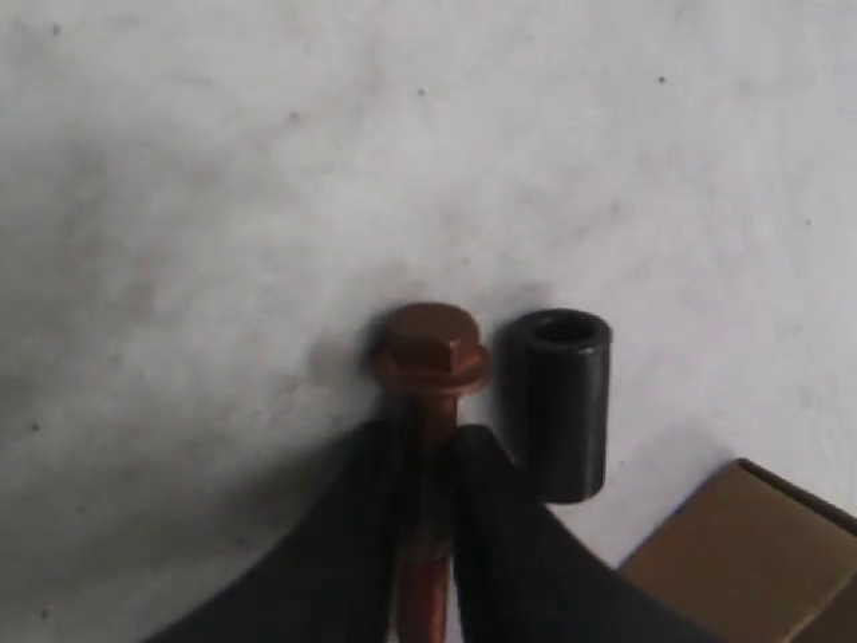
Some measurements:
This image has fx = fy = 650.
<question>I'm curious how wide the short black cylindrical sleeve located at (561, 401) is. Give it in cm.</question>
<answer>1.6 cm</answer>
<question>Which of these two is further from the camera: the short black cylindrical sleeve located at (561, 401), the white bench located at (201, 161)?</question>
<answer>the short black cylindrical sleeve</answer>
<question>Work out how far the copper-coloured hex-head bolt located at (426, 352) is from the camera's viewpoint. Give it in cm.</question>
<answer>10.0 cm</answer>
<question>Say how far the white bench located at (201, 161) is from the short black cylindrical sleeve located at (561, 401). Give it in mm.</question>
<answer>66 mm</answer>
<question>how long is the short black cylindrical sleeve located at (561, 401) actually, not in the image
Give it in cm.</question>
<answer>3.4 cm</answer>
